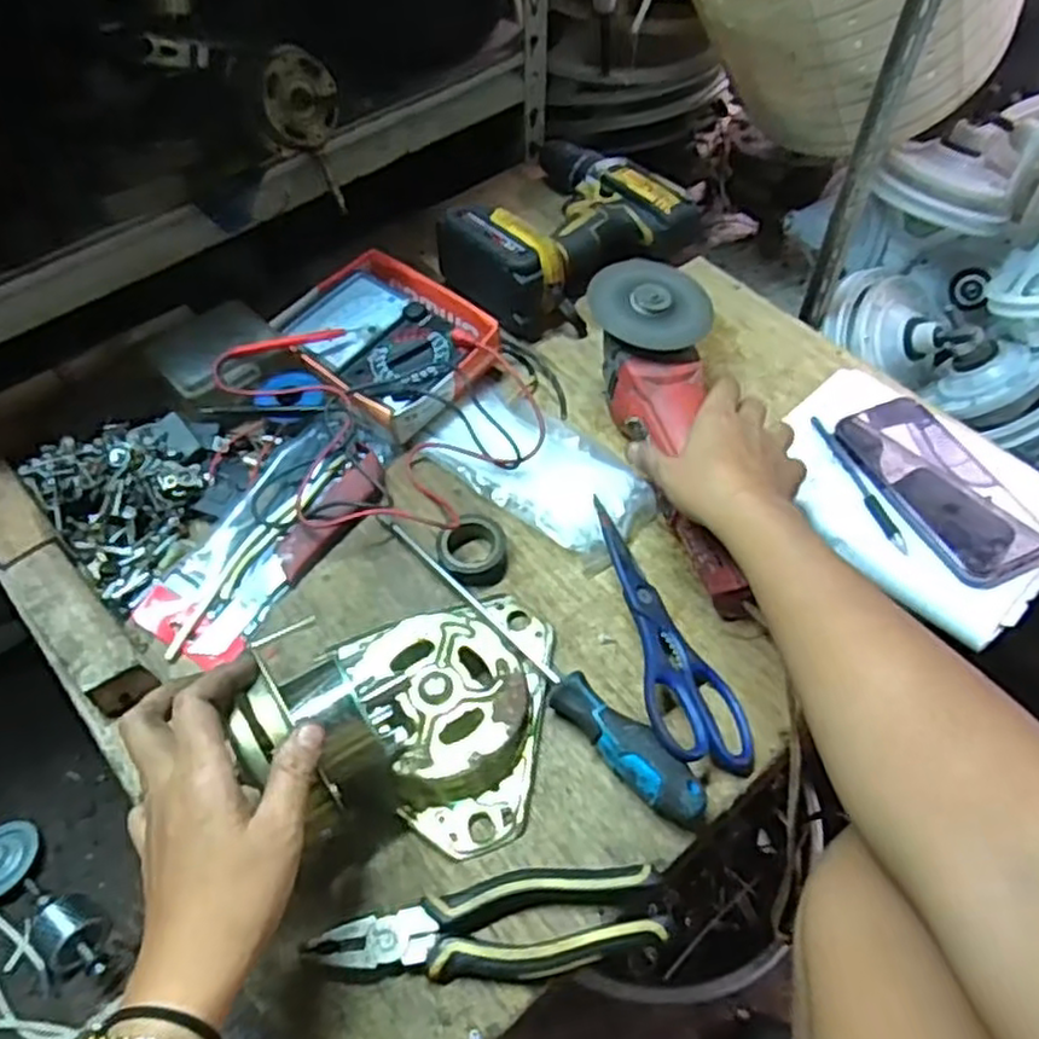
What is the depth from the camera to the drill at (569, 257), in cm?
77.5
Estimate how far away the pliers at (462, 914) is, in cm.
45.7
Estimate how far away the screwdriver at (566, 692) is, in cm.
55.1
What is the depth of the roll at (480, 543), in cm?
59.8
